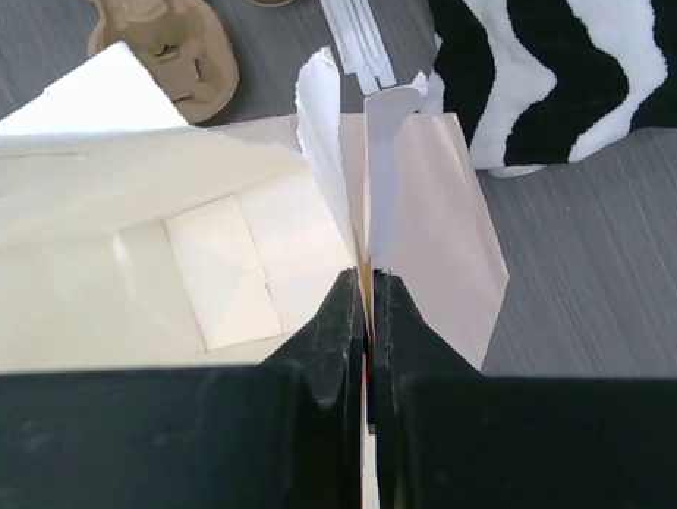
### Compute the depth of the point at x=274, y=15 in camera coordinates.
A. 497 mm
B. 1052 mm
A

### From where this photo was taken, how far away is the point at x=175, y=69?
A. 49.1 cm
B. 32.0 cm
A

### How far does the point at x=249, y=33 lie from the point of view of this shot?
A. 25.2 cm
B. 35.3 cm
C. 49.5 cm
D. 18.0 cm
C

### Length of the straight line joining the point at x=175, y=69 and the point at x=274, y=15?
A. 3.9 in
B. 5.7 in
A

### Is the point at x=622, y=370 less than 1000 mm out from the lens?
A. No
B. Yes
B

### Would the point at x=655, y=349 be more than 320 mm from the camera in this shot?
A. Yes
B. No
A

